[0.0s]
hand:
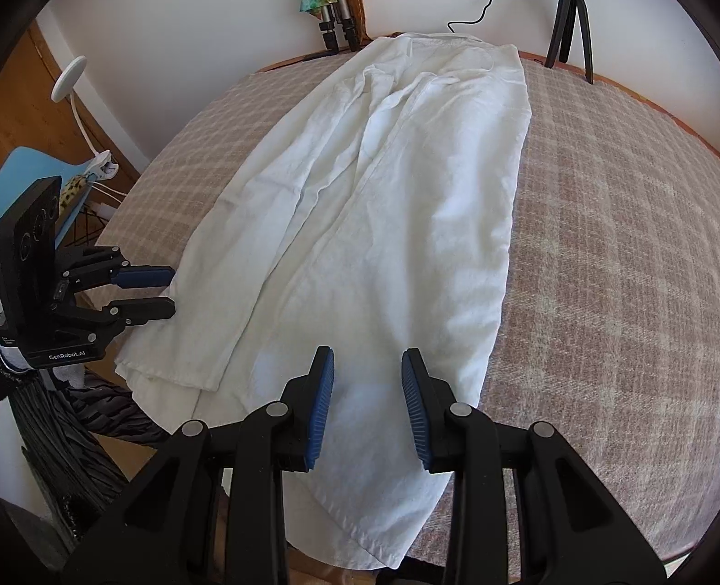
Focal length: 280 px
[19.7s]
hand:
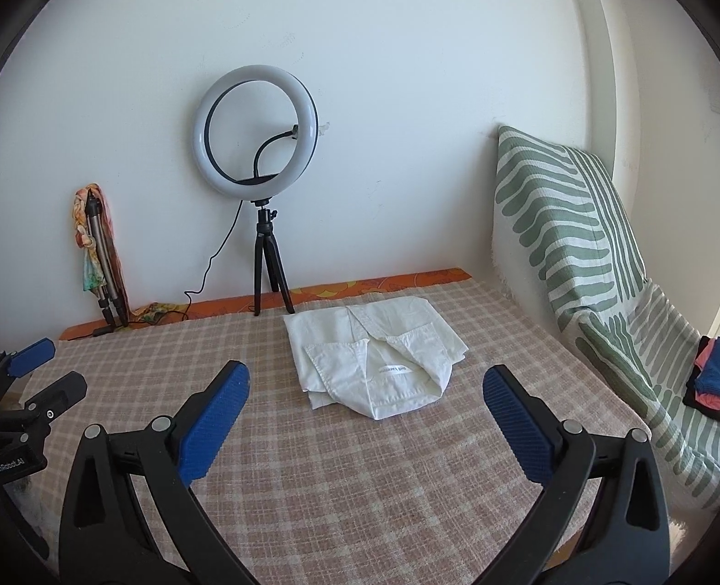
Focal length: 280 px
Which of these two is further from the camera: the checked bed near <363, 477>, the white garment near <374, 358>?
the white garment
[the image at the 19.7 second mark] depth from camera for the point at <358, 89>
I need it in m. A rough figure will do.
roughly 0.47 metres
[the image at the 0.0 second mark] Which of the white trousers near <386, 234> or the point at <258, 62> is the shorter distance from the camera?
the white trousers near <386, 234>
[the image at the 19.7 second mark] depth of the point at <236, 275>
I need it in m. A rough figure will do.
roughly 0.58 metres
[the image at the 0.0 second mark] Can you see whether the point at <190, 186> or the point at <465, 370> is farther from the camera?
the point at <190, 186>
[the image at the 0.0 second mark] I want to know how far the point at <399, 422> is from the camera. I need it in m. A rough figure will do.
roughly 0.11 metres
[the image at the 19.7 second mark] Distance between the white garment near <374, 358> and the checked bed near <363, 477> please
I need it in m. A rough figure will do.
roughly 0.17 metres
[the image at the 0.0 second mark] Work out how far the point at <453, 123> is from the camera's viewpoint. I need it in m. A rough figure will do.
roughly 0.18 metres
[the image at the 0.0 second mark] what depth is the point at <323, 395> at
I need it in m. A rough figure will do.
roughly 0.09 metres
